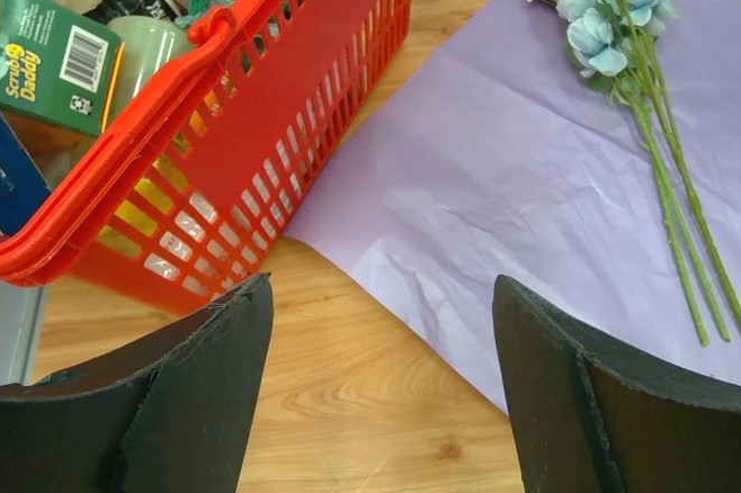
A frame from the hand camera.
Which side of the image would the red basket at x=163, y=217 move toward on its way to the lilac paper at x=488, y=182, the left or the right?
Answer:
right
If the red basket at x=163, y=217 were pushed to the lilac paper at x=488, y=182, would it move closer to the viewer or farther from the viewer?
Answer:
farther
